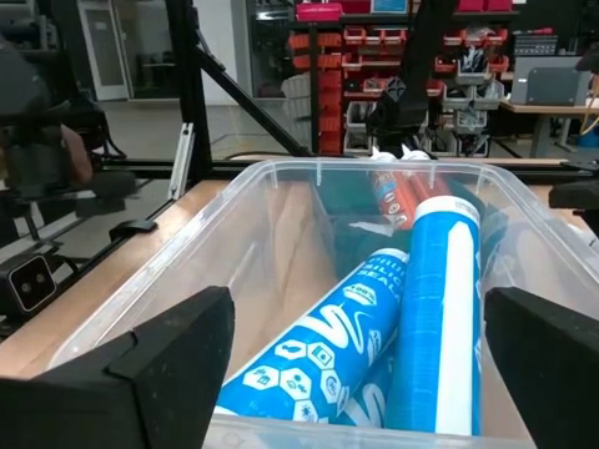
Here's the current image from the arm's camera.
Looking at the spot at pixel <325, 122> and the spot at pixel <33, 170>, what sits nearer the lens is the spot at pixel <33, 170>.
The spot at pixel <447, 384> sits 0.17 meters from the camera.
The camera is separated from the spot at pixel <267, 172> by 0.32 meters.
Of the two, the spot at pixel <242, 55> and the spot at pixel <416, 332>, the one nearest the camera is the spot at pixel <416, 332>.
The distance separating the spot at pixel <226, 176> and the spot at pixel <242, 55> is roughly 4.62 meters.
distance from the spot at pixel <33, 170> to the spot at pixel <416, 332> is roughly 0.31 meters
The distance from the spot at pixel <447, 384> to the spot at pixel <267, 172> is 0.20 meters.
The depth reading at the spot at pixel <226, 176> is 0.78 meters.
